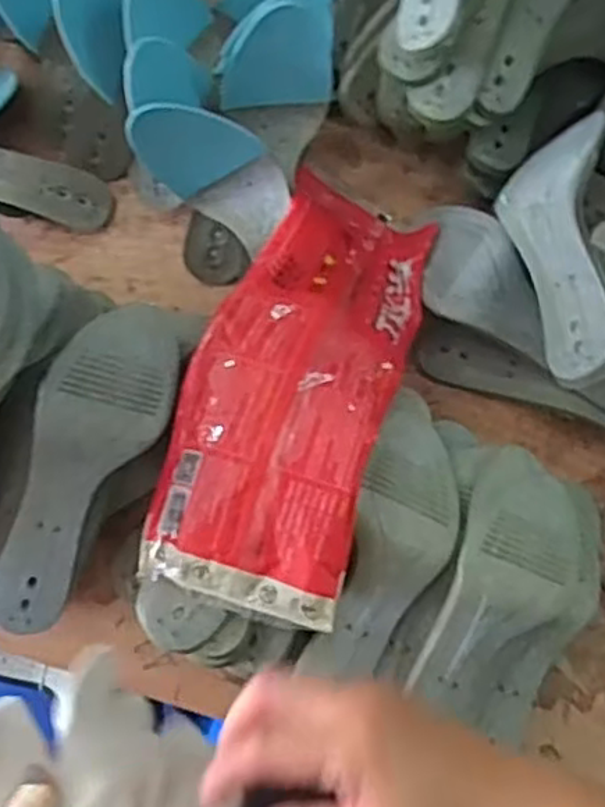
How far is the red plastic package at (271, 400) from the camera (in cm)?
61.9
